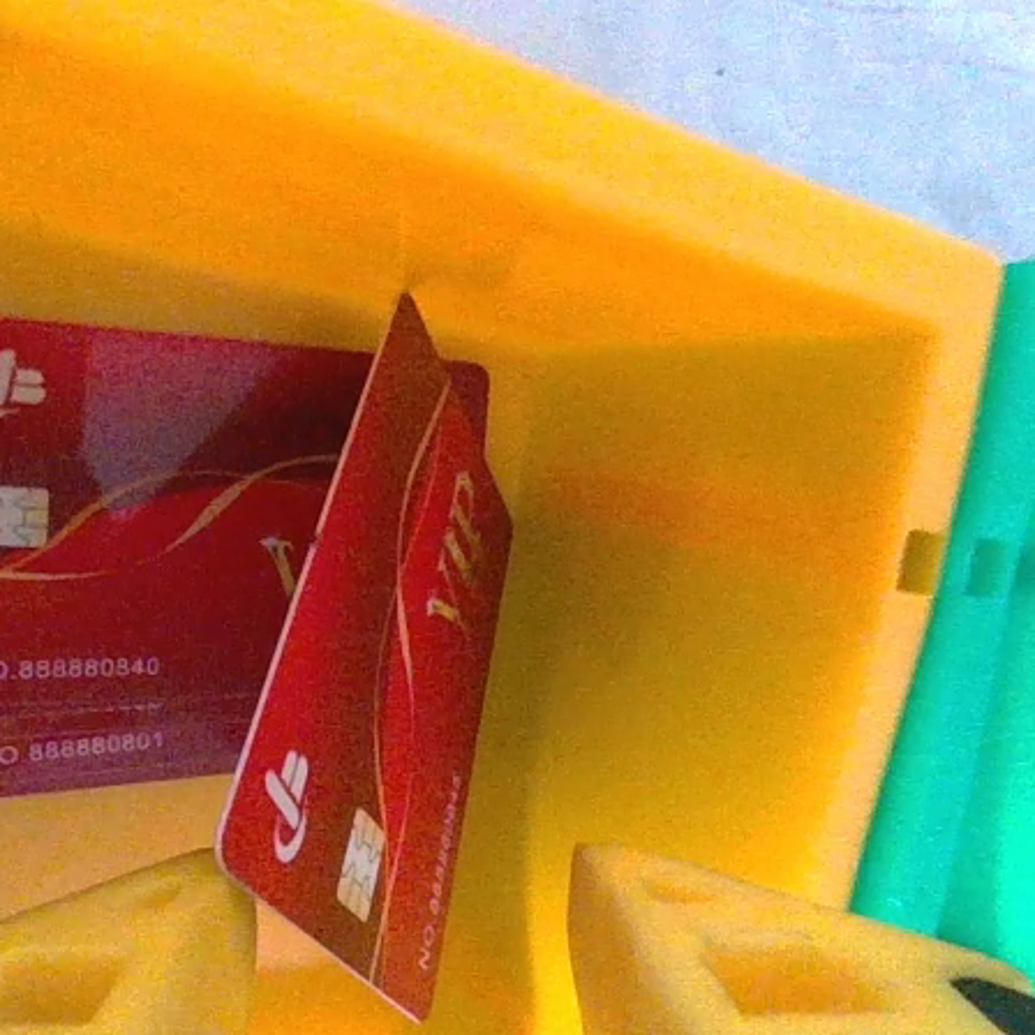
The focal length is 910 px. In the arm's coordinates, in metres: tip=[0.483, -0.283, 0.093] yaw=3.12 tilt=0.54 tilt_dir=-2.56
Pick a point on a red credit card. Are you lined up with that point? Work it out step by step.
Red credit card: pixel (340, 823)
Spot straight below the gripper: (351, 830)
Offset right in the picture ~ -0.001 m
Offset up in the picture ~ 0.001 m
Picture right, in the arm's axes = (cos(yaw), sin(yaw)) = (cos(3.12), sin(3.12)) = (-1.000, 0.022)
Picture up, in the arm's axes = (-sin(yaw), cos(yaw)) = (-0.022, -1.000)
Move = offset right * picture right + offset up * picture up = -0.001 * (-1.000, 0.022) + 0.001 * (-0.022, -1.000) = (0.001, -0.001) m
Target = tip + move = (0.483, -0.283) + (0.001, -0.001) = (0.484, -0.284) m
Distance to move = sqrt(0.001**2 + (-0.001)**2) = 0.001 m
Lined up (within 0.02 m)? 0.001 < 0.02, so yes
